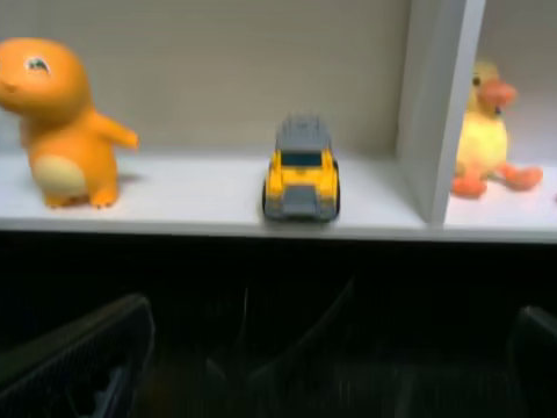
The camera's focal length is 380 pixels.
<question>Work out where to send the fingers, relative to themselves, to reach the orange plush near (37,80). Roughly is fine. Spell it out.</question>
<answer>left twenty-one centimetres, then up four centimetres, then forward twenty centimetres</answer>
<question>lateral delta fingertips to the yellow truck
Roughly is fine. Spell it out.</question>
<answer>left two centimetres</answer>
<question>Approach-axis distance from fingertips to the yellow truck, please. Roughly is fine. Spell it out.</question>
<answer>nineteen centimetres</answer>
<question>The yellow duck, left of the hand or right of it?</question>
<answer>right</answer>
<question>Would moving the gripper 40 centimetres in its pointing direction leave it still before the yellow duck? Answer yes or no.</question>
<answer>no</answer>
